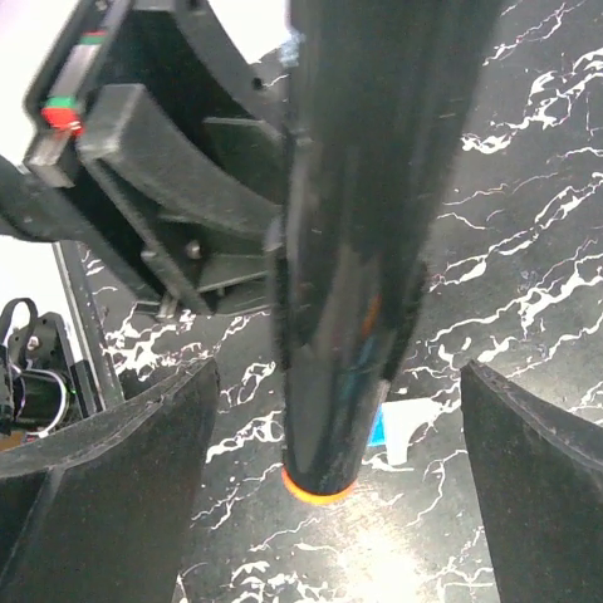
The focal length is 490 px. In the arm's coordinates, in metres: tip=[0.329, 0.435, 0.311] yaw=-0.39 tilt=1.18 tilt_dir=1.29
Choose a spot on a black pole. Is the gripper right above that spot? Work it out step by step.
Black pole: pixel (382, 72)
Where the gripper would land: (337, 371)
Offset right in the image ≈ 0.030 m
Offset up in the image ≈ 0.035 m
Image right, in the arm's axes = (cos(yaw), sin(yaw)) = (cos(-0.39), sin(-0.39)) = (0.925, -0.380)
Image up, in the arm's axes = (-sin(yaw), cos(yaw)) = (0.380, 0.925)
Move = offset right × image right + offset up × image up = 0.030 × (0.925, -0.380) + 0.035 × (0.380, 0.925) = (0.041, 0.021) m
New position = tip + move = (0.329, 0.435) + (0.041, 0.021) = (0.370, 0.456) m
Length of the move = √(0.041² + 0.021²) = 0.046 m
Lined up (within 0.02 m)? 0.046 ≥ 0.02, so no
